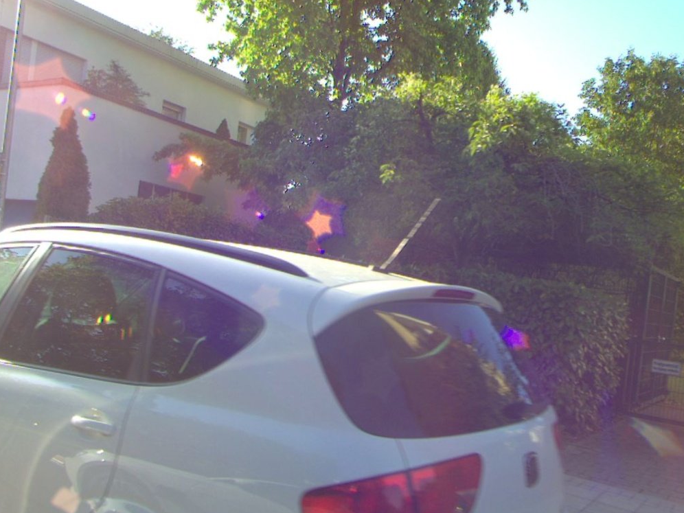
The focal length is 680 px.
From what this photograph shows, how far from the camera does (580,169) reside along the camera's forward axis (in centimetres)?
778

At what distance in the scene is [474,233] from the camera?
10888mm

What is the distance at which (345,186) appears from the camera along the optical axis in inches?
307

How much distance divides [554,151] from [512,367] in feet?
18.0

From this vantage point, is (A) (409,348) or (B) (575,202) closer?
(A) (409,348)

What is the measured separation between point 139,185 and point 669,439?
45.3 feet

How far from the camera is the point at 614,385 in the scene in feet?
27.6

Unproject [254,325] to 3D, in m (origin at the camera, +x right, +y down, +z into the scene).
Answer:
(-0.25, 0.19, 1.95)

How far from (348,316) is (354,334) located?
55mm

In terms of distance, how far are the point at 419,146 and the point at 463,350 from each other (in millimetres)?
6785

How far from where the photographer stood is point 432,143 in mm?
8368

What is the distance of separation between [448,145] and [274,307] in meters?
6.59

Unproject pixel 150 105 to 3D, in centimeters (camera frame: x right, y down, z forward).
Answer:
(-585, -445, 2158)

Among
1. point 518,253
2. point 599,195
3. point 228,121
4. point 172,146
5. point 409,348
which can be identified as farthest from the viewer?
point 228,121

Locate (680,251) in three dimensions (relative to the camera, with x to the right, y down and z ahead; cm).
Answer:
(524, -7, 1018)

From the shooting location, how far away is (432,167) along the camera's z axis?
7.66m

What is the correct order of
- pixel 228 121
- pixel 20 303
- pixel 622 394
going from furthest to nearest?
pixel 228 121
pixel 622 394
pixel 20 303

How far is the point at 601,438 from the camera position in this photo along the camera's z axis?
729cm

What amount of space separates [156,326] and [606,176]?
6746mm

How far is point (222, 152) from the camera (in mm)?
16584

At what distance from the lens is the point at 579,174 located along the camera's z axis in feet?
25.5

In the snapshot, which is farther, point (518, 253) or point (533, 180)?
point (518, 253)
